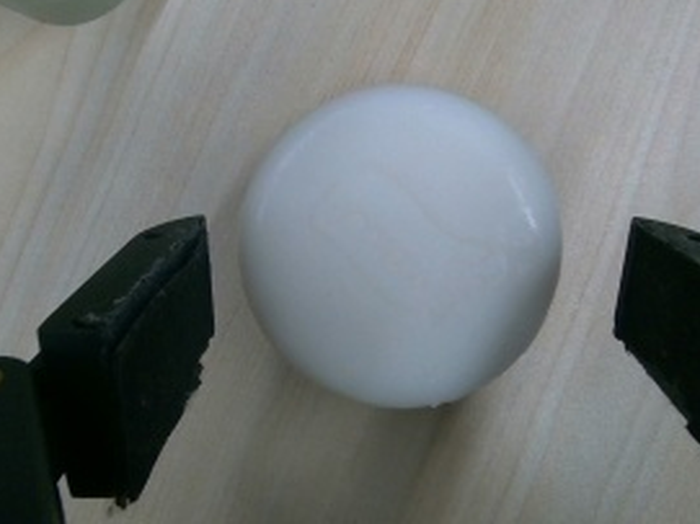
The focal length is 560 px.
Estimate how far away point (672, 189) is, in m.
0.14
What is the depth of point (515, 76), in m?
0.14
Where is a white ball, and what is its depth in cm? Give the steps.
Position in the image: (401, 243)
Endpoints: (241, 246), (561, 246)
Apparent size = 561 − 241 = 320 px
Real size ≈ 6.3 cm
Depth = focal length × real size ÷ apparent size = 560 × 6.3 ÷ 320 = 11.0 cm
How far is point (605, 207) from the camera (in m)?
0.14
